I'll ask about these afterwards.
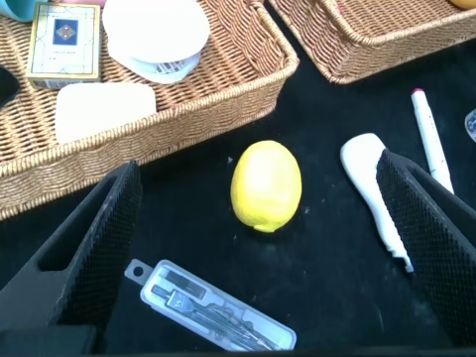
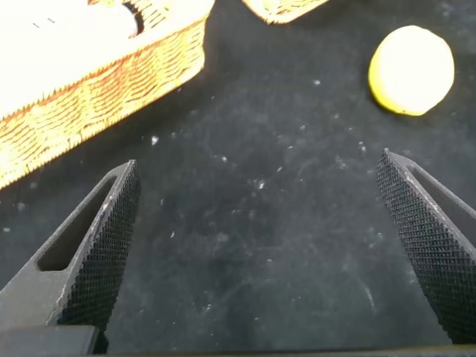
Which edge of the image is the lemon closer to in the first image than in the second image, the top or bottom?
bottom

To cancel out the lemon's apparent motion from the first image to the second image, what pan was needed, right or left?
right

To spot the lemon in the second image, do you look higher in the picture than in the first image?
yes

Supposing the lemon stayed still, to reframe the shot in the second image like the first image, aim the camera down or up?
up

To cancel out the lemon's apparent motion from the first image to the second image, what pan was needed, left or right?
right

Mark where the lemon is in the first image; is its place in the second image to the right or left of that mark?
right

